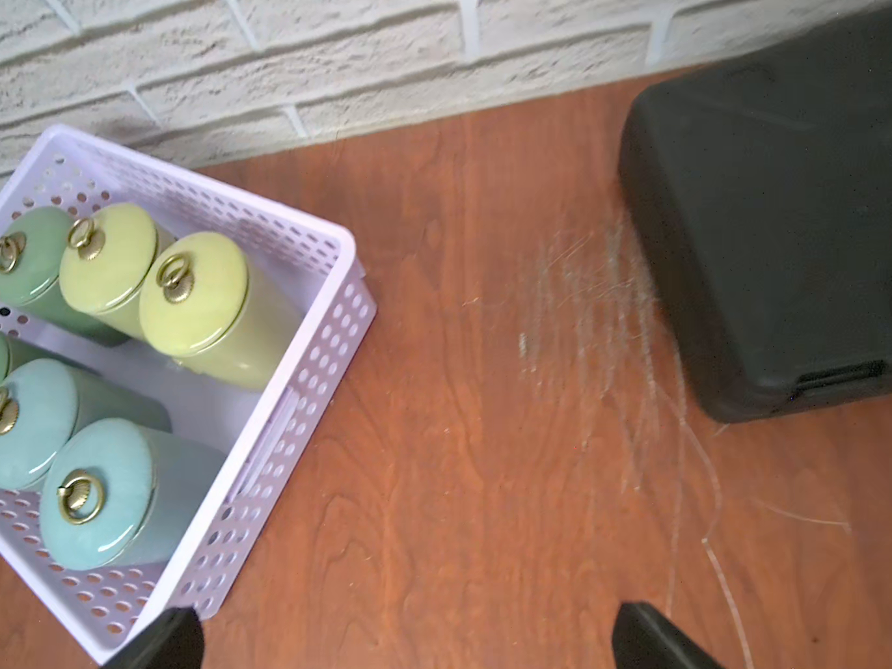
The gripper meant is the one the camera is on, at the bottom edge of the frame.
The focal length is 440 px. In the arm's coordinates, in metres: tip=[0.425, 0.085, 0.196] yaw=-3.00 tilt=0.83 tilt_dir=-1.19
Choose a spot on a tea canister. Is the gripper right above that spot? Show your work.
Tea canister: pixel (51, 397)
Spot straight below the gripper: (491, 582)
Offset right in the picture ≈ -0.263 m
Offset up in the picture ≈ 0.098 m
Picture right, in the arm's axes = (cos(yaw), sin(yaw)) = (cos(-3.00), sin(-3.00)) = (-0.990, -0.141)
Picture up, in the arm's axes = (-sin(yaw), cos(yaw)) = (0.141, -0.990)
Move = offset right * picture right + offset up * picture up = -0.263 * (-0.990, -0.141) + 0.098 * (0.141, -0.990) = (0.274, -0.060) m
New position = tip + move = (0.425, 0.085) + (0.274, -0.060) = (0.699, 0.025) m
Length of the move = sqrt(0.274^2 + (-0.060)^2) = 0.280 m
Lined up (within 0.02 m)? 0.280 >= 0.02, so no
